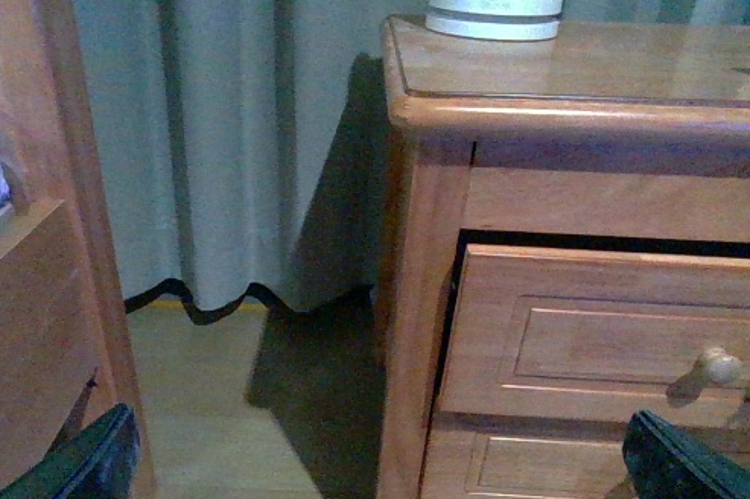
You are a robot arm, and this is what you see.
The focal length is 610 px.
Looking down the gripper's axis, the fingertips are behind the drawer at (565,333) by 30.0 centimetres.
For alignment with the drawer at (565,333), the direction of travel is right.
